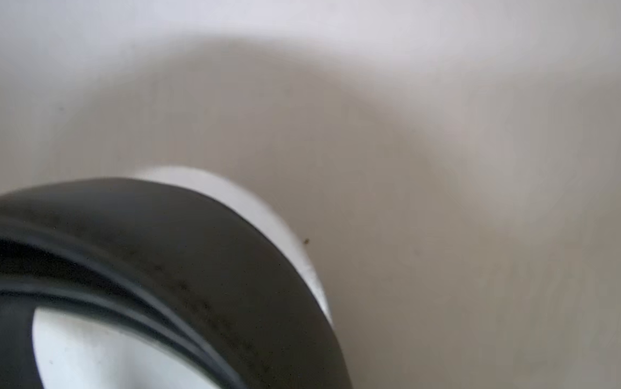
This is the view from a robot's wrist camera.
The range from the camera to pixel (431, 13) is 8 cm.
The range from the camera to pixel (612, 367) is 8 cm.
By my estimate, pixel (620, 355) is 8 cm from the camera.
Measured from the camera, pixel (572, 355) is 8 cm away.
Pixel (611, 366) is at a depth of 8 cm.
In this image, the depth of pixel (545, 302) is roughly 8 cm.
The direct distance between pixel (572, 355) and pixel (612, 367) works out to 1 cm.
